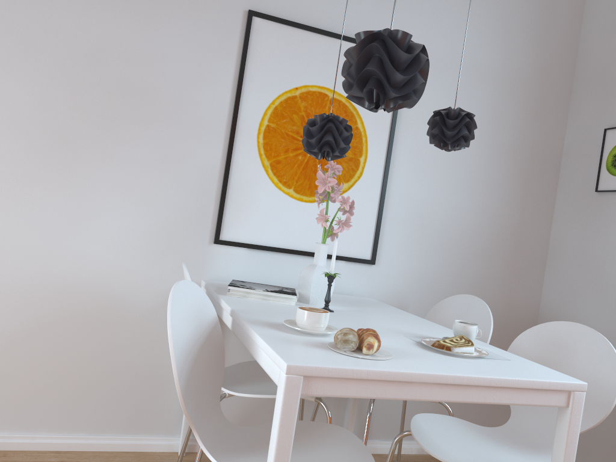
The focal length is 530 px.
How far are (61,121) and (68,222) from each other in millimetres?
415

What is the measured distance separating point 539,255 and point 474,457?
1654 mm

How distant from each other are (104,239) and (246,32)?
1.09 m

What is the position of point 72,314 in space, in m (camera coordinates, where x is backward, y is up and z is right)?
(-2.22, -0.37, -0.91)

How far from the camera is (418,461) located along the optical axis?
264cm

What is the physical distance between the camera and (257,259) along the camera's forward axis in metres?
2.45

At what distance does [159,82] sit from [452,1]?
153cm

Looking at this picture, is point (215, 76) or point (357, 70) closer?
point (357, 70)

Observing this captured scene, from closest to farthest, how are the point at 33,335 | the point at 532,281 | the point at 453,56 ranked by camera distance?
1. the point at 33,335
2. the point at 453,56
3. the point at 532,281

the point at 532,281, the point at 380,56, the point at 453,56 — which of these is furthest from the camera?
the point at 532,281

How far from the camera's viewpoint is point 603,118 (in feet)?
8.95

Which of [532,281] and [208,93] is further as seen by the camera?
[532,281]

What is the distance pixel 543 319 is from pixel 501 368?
67.4 inches

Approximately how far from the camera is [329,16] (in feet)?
8.20

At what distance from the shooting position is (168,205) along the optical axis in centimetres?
231

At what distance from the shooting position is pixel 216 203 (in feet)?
7.80

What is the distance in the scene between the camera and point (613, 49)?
107 inches

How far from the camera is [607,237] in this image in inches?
102

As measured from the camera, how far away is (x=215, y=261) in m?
2.39

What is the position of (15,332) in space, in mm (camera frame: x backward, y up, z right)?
(-2154, -434, -1118)

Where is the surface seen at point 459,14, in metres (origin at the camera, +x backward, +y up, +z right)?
(-2.71, 1.07, 0.85)

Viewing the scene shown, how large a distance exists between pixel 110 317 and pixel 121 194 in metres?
0.53

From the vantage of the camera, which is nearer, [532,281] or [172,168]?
[172,168]
